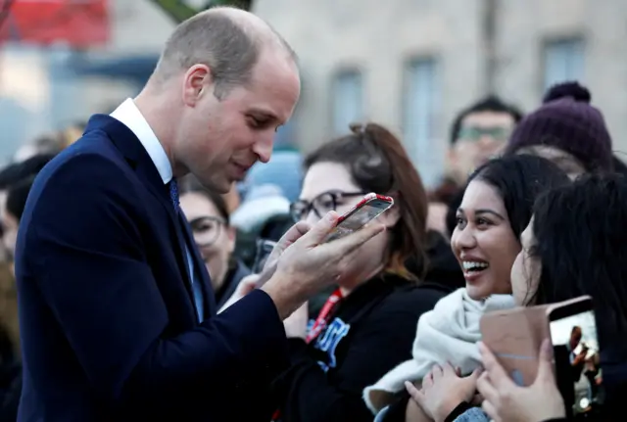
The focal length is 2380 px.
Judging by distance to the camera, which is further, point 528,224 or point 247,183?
point 247,183

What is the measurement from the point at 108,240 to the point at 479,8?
30006 millimetres

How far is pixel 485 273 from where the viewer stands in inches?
267

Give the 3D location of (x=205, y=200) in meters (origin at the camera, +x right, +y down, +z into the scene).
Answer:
(-0.45, -0.05, 9.99)

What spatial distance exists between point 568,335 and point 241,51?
138 cm

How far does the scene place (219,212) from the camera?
394 inches

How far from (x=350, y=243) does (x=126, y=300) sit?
69 cm

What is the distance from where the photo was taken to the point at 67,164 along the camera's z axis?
17.7 ft

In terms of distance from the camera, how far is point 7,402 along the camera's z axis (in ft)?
30.7

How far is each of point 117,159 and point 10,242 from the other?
5.22 meters

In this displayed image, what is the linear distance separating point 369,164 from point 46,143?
9537mm

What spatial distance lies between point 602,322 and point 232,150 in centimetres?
108

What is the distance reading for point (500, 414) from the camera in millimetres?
4957

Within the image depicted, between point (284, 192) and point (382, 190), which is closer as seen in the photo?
point (382, 190)

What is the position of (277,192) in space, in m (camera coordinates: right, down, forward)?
(-0.18, -0.09, 12.16)

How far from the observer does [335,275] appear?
570 cm

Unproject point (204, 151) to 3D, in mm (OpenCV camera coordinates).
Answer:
(-266, -146, 5805)

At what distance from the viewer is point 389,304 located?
297 inches

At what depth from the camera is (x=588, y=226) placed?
216 inches

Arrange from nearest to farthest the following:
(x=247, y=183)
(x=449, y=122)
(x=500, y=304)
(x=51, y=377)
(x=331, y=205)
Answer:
(x=51, y=377) < (x=500, y=304) < (x=331, y=205) < (x=247, y=183) < (x=449, y=122)

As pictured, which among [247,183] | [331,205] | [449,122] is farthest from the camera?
[449,122]

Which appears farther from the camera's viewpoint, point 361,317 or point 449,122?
point 449,122

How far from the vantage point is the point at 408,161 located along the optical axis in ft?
26.8
